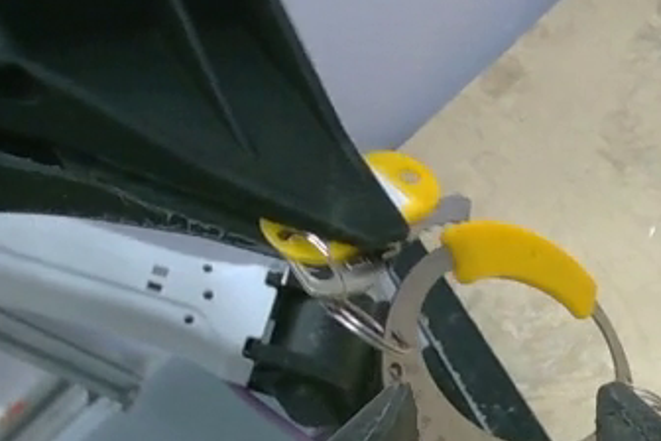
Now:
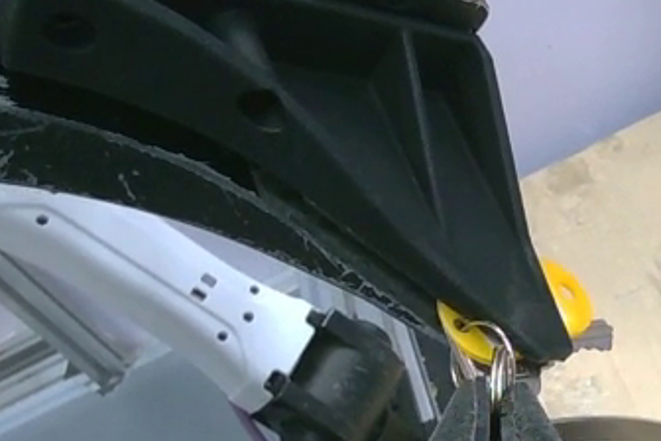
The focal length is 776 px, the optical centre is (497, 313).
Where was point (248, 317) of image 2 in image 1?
[208, 295]
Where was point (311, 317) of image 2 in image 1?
[270, 279]
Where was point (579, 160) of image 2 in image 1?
[509, 57]
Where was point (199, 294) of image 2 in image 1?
[155, 286]
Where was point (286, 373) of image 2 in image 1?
[260, 337]
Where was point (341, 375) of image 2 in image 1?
[314, 324]
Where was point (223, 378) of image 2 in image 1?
[205, 360]
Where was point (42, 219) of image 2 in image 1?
out of view
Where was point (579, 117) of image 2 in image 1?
[498, 14]
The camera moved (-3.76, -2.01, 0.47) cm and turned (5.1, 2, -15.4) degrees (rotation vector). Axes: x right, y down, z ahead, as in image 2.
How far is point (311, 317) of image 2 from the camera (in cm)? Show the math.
Same point in image 1: (270, 279)
Lens distortion: small
With the camera's turn undone = (270, 279) rotated by (-5.1, -2, 15.4) degrees = (250, 284)
Disparity in x = 250 − 311 = -61 px
Pixels from centre = 250 − 497 = -247 px
Depth = (focal length × move right − pixels from centre × move ahead) / disparity = (776 × (-3.76) − (-247) × 0.47) / (-61) = (-2917.76 − (-116.09)) / (-61) = -2801.67 / (-61) = 45.9 cm
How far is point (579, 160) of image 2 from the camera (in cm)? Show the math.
Same point in image 1: (509, 57)
Lens distortion: small
With the camera's turn undone = (509, 57) rotated by (-5.1, -2, 15.4) degrees = (539, 139)
Disparity in x = 539 − 579 = -40 px
Pixels from centre = 539 − 497 = 42 px
Depth = (focal length × move right − pixels from centre × move ahead) / disparity = (776 × (-3.76) − 42 × 0.47) / (-40) = (-2917.76 − 19.74) / (-40) = -2937.5 / (-40) = 73.4 cm
